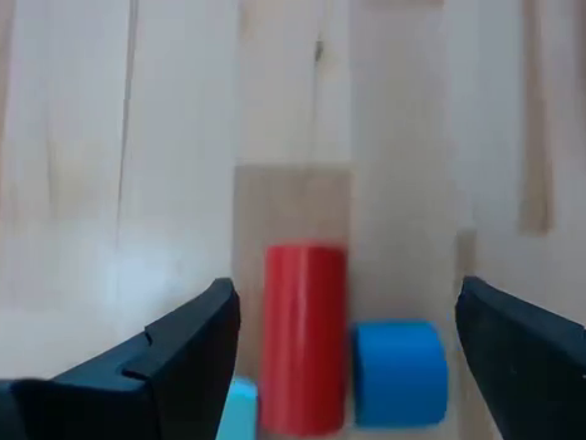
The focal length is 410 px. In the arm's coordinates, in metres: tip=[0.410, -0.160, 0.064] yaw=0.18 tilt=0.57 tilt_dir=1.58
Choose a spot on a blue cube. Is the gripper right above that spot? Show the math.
Blue cube: pixel (399, 374)
Going straight down, the gripper lands at: (332, 303)
Gap right in the image ≈ 0.024 m
Gap up in the image ≈ -0.025 m
Image right, in the arm's axes = (cos(yaw), sin(yaw)) = (cos(0.18), sin(0.18)) = (0.984, 0.179)
Image up, in the arm's axes = (-sin(yaw), cos(yaw)) = (-0.179, 0.984)
Move = gap right × image right + gap up × image up = 0.024 × (0.984, 0.179) + (-0.025) × (-0.179, 0.984) = (0.028, -0.020) m
Target = tip + move = (0.410, -0.160) + (0.028, -0.020) = (0.438, -0.180) m
Distance to move = √(0.028² + (-0.020)²) = 0.034 m
Lined up (within 0.02 m)? 0.034 ≥ 0.02, so no
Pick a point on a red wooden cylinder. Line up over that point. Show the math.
Red wooden cylinder: pixel (304, 337)
Going straight down, the gripper lands at: (332, 303)
Gap right in the image ≈ -0.009 m
Gap up in the image ≈ -0.012 m
Image right, in the arm's axes = (cos(yaw), sin(yaw)) = (cos(0.18), sin(0.18)) = (0.984, 0.179)
Image up, in the arm's axes = (-sin(yaw), cos(yaw)) = (-0.179, 0.984)
Move = gap right × image right + gap up × image up = -0.009 × (0.984, 0.179) + (-0.012) × (-0.179, 0.984) = (-0.007, -0.013) m
Target = tip + move = (0.410, -0.160) + (-0.007, -0.013) = (0.403, -0.173) m
Distance to move = √((-0.007)² + (-0.013)²) = 0.015 m
Already lined up (within 0.02 m)? 0.015 < 0.02, so yes
